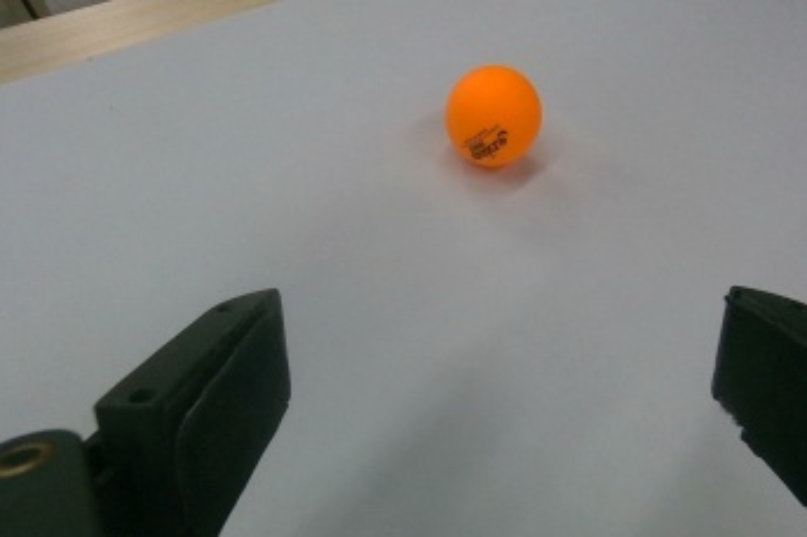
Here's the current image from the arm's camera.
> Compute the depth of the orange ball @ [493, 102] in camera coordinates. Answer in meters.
Its depth is about 0.195 meters.
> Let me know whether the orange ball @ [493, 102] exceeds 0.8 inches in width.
yes
